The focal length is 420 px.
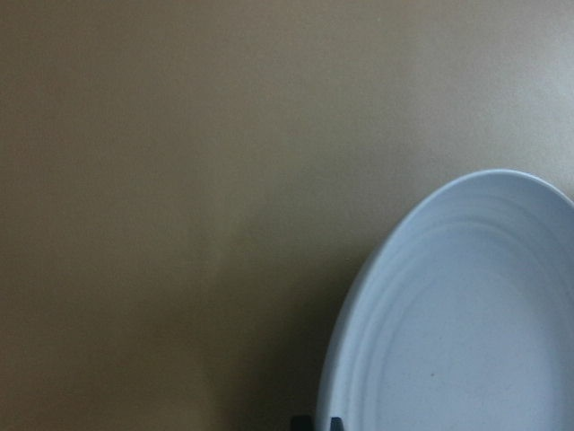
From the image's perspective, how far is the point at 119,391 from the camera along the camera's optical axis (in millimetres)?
160

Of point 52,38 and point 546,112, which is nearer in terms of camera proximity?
point 52,38

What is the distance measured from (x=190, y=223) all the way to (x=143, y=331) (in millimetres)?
47

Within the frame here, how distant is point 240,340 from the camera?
180mm

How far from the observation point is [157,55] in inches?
7.17

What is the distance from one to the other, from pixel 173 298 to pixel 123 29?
0.382ft

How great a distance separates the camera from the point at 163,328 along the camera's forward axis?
0.554 ft

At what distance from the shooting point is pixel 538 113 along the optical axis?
27.4 cm

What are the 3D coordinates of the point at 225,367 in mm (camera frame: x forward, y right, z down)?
(176, -26, 63)

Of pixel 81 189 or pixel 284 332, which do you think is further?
pixel 284 332

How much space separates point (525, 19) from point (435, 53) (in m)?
0.091

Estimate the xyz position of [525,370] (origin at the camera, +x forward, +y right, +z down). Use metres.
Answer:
(0.223, 0.128, 0.082)

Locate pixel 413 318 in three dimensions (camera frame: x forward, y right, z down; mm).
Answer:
(193, 58, 46)

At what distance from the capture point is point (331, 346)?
6.87 inches

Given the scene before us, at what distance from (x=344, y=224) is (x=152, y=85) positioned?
0.109 meters

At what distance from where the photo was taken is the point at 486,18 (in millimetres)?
266

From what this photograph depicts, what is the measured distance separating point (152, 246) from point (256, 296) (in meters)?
0.049

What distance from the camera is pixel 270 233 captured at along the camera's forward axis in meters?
0.191

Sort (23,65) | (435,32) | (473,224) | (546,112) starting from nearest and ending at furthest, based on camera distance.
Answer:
1. (23,65)
2. (473,224)
3. (435,32)
4. (546,112)

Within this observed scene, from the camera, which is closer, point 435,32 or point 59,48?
point 59,48

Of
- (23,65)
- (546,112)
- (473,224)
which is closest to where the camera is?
(23,65)

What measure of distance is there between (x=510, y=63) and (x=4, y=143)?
11.22 inches

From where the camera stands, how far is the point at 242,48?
0.198 metres
